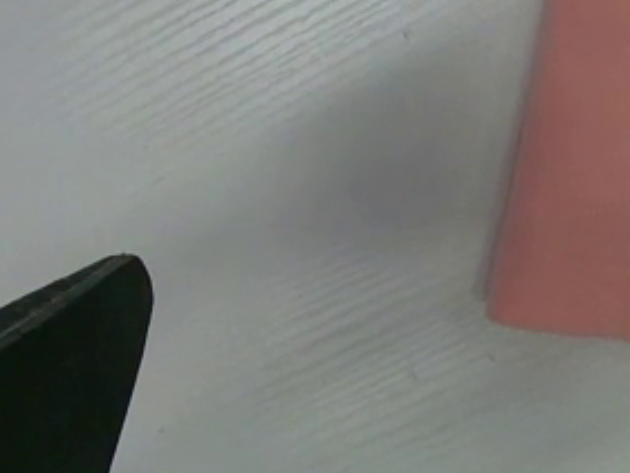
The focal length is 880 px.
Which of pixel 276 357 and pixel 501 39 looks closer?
pixel 501 39

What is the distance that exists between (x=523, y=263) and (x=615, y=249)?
0.028 meters

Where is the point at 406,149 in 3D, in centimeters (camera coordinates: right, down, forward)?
(2.7, -2.6, 25.3)

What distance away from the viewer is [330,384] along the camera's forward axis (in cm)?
27.2

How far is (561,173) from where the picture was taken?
0.250 meters

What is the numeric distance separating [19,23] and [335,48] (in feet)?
0.294

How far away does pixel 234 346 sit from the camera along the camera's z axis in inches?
10.73

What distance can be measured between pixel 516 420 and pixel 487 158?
8.3 centimetres

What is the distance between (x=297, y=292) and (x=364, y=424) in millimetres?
47

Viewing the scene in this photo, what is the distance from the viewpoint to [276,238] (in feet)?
0.865

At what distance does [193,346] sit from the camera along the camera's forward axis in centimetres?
27.4

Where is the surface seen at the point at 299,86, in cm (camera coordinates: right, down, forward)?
(-0.4, -4.3, 25.3)

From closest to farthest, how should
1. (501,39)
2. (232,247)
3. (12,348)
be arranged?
(12,348), (501,39), (232,247)

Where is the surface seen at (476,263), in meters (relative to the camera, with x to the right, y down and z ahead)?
(0.048, 0.008, 0.259)

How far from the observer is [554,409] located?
0.877ft

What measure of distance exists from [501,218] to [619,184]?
0.036 metres

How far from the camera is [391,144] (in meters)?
0.254

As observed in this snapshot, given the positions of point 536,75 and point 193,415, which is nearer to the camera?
point 536,75

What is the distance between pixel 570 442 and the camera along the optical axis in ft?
0.883

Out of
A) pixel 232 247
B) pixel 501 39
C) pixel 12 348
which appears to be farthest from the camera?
pixel 232 247

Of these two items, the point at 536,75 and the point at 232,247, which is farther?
the point at 232,247

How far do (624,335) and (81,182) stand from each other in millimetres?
168

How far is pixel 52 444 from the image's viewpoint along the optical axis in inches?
4.73
